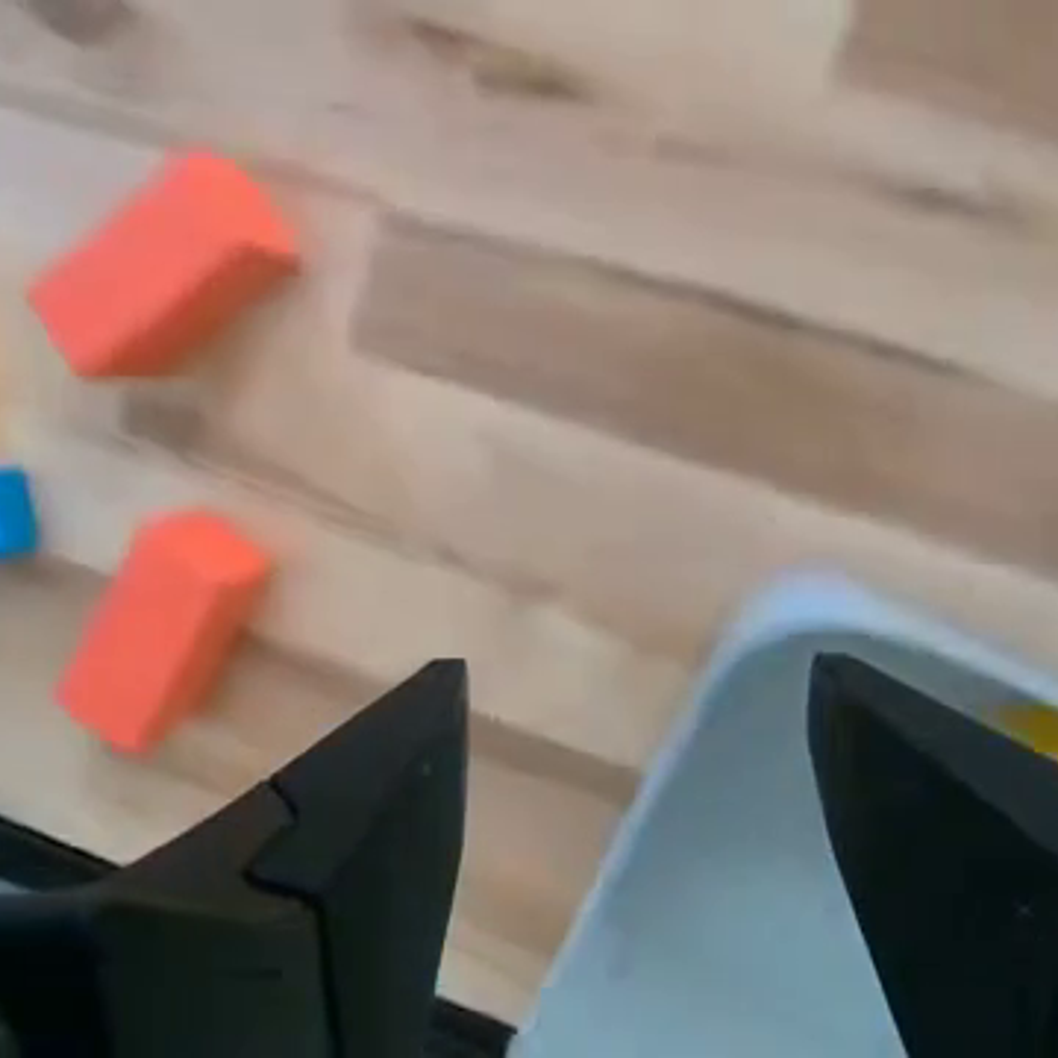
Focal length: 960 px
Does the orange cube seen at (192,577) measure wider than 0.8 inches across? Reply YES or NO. YES
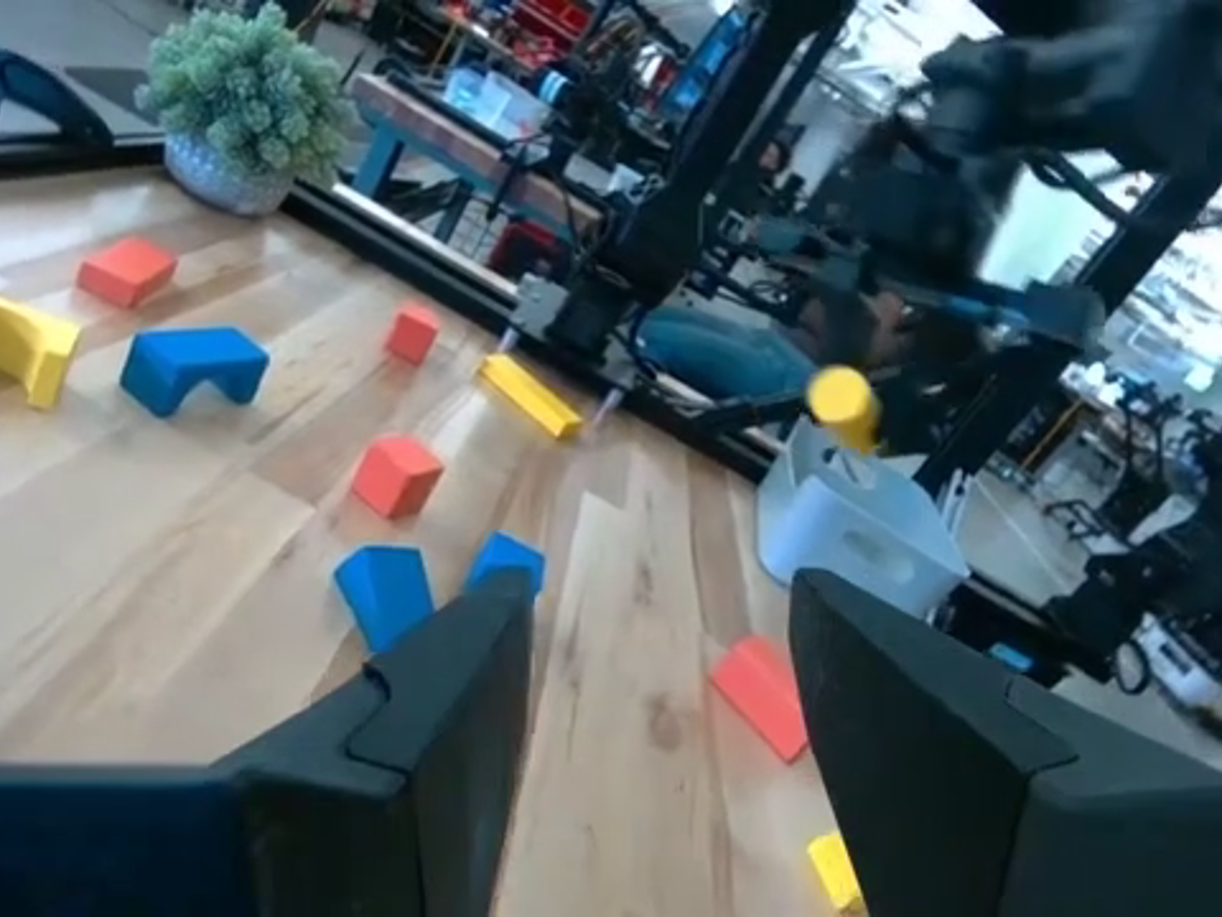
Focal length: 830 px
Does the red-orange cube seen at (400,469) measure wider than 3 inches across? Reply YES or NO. NO
